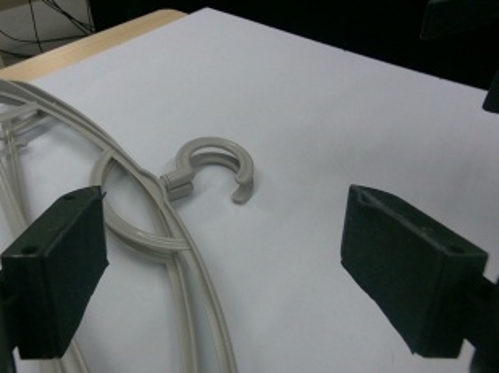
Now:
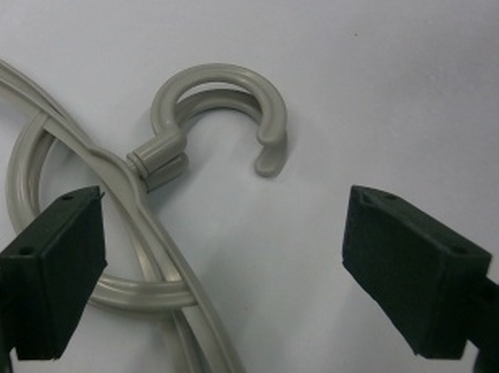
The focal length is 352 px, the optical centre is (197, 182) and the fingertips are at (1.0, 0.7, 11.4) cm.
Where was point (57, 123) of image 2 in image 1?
[120, 154]
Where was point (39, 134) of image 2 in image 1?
[109, 160]
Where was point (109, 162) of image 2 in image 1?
[149, 178]
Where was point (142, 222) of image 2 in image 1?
[166, 210]
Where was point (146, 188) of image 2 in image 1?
[169, 196]
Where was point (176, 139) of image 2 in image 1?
[189, 172]
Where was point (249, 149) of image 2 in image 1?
[230, 187]
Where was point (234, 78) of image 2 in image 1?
[226, 146]
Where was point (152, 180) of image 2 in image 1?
[172, 194]
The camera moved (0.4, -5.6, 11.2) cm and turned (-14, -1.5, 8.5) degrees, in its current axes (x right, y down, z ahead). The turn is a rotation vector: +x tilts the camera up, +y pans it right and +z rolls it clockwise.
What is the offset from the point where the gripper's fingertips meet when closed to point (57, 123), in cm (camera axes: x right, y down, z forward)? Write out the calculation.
Match in image 1: (120, 154)
Lens distortion: small
Without the rotation = (120, 154) rotated by (14, 1.5, -8.5) degrees = (116, 76)
Shift in x = 116 - 57 = 59 px
Pixels from centre = 116 - 197 = -81 px
Depth = (focal length * move right - pixels from centre * move ahead) / shift = (352 * 0.4 - (-81) * 11.2) / 59 = (140.8 - (-907.2)) / 59 = 1048 / 59 = 17.8 cm
Right of the camera = (x - centre x) * depth / focal length = (57 - 197) * 17.8 / 352 = -7.1 cm
Down from the camera = (y - centre y) * depth / focal length = (123 - 182) * 17.8 / 352 = -3.0 cm
From the fingertips = (right, down, depth) - fingertips = (-7.1, -3.0, 17.8) - (1.0, 0.7, 11.4) = (-8.1, -3.7, 6.4) cm
Between the fingers? no
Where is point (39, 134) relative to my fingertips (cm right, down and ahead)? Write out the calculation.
Match in image 1: (109, 160)
Lens distortion: small
Without the rotation = (109, 160) rotated by (14, 1.5, -8.5) degrees = (106, 85)
Shift in x = 106 - 39 = 67 px
Pixels from centre = 106 - 197 = -91 px
Depth = (focal length * move right - pixels from centre * move ahead) / shift = (352 * 0.4 - (-91) * 11.2) / 67 = (140.8 - (-1019.2)) / 67 = 1160 / 67 = 17.3 cm
Right of the camera = (x - centre x) * depth / focal length = (39 - 197) * 17.3 / 352 = -7.8 cm
Down from the camera = (y - centre y) * depth / focal length = (134 - 182) * 17.3 / 352 = -2.4 cm
From the fingertips = (right, down, depth) - fingertips = (-7.8, -2.4, 17.3) - (1.0, 0.7, 11.4) = (-8.8, -3.1, 5.9) cm
Between the fingers? no
